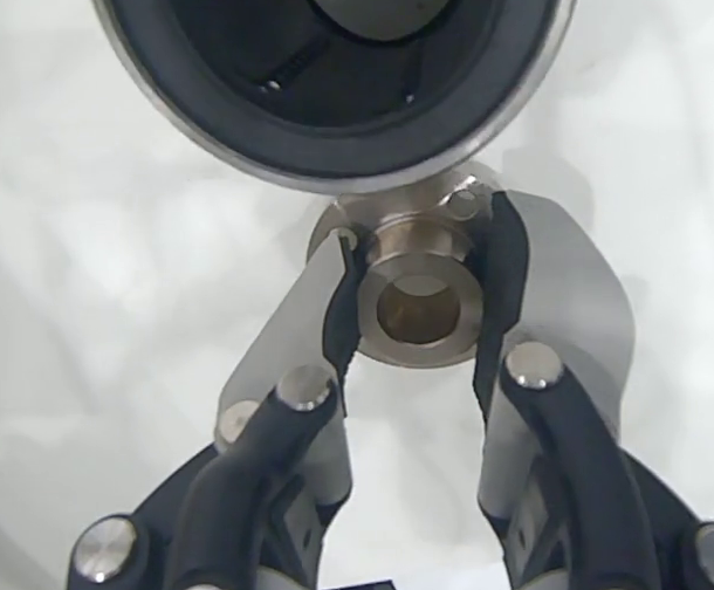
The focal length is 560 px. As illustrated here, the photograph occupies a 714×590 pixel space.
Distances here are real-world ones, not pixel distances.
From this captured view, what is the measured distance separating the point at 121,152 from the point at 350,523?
5.95 inches

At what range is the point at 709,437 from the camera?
0.551ft

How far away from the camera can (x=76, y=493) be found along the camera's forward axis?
0.226 meters

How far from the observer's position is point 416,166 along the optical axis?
64 mm

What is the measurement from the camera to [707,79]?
112mm

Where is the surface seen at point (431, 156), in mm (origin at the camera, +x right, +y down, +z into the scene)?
(8, -16, 63)

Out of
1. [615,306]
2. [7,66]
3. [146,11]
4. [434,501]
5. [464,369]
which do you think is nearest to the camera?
[146,11]

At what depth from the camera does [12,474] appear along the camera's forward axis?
225 mm

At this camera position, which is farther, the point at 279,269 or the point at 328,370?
the point at 279,269

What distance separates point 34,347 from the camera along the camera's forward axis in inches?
7.36

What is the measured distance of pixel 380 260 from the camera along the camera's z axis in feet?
0.385

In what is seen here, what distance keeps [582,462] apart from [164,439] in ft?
0.535

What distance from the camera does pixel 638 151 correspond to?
0.124 meters

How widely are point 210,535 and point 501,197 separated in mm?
80

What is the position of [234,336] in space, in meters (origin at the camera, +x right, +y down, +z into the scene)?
(-0.037, 0.012, 0.174)

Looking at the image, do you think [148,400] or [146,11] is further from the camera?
[148,400]

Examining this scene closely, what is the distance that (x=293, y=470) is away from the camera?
84 mm

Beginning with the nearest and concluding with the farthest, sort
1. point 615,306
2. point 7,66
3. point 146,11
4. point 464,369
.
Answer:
point 146,11, point 615,306, point 7,66, point 464,369

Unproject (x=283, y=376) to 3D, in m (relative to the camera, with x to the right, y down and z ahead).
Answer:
(-0.012, 0.013, 0.094)

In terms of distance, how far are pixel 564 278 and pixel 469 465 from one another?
0.370 ft

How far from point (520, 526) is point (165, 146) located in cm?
11.8

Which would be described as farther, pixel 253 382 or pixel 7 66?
pixel 7 66

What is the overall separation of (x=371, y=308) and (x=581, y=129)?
0.065m
